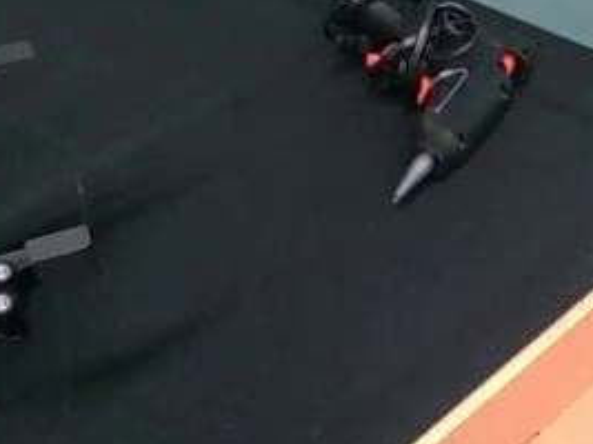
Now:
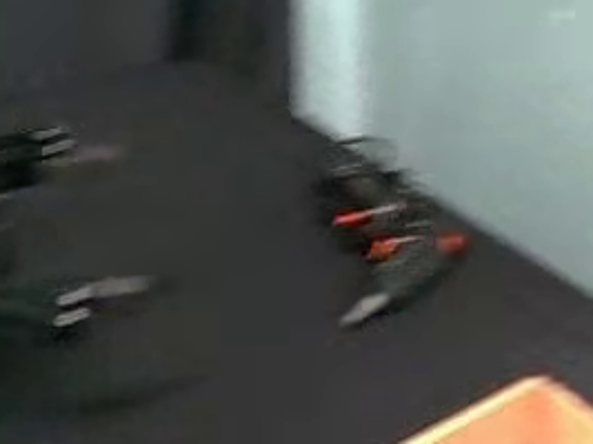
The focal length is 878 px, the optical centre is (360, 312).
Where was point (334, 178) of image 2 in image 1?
[347, 9]
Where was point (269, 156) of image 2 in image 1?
out of view
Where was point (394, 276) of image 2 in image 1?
[444, 125]
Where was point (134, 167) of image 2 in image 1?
[111, 44]
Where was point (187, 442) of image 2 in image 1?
[220, 399]
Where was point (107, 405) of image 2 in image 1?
[118, 366]
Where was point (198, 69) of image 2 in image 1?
out of view
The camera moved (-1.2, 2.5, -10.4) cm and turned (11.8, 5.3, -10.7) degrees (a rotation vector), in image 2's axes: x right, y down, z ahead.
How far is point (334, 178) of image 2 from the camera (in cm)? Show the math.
Same point in image 1: (347, 9)
Lens distortion: small
With the camera's turn undone = (347, 9) rotated by (-11.8, -5.3, 10.7) degrees = (306, 194)
Disparity in x = 306 - 334 = -28 px
Pixels from centre = 306 - 360 = -54 px
Depth = (focal length · move right - pixels from centre · move ahead) / disparity = (878 · (-1.2) - (-54) · (-10.4)) / (-28) = (-1053.6 - 561.6) / (-28) = -1615.2 / (-28) = 57.7 cm
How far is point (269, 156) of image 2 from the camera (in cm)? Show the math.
Same point in image 1: out of view, so can't triangulate
Depth by eye ≈ 68.5 cm
